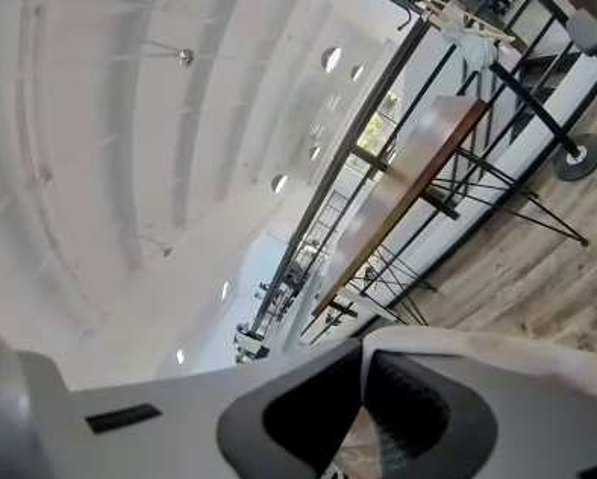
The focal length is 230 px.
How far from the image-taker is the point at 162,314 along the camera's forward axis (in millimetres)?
4831

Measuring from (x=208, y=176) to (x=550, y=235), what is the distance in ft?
19.79

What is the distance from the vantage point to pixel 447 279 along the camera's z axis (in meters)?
1.26

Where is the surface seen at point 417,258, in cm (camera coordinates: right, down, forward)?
(89.0, 15.2, 157.6)

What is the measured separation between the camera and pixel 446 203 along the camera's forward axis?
1262 millimetres

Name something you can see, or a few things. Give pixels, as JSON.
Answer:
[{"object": "cloth", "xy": [585, 381]}]

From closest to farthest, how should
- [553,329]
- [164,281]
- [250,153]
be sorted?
[553,329], [164,281], [250,153]

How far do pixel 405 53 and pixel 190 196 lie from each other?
211.09 inches

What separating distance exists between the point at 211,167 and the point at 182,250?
2021 mm

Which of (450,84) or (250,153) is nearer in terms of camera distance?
(450,84)

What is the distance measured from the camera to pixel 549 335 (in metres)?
0.48

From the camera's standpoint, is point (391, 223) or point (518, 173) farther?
point (518, 173)

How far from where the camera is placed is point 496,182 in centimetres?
103.1

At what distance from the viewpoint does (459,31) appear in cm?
49.0

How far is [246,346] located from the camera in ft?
8.74

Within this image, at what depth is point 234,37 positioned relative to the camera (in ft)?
11.05

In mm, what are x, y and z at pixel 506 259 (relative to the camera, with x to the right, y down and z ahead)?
(1018, 114, 838)

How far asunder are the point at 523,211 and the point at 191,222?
6262 millimetres
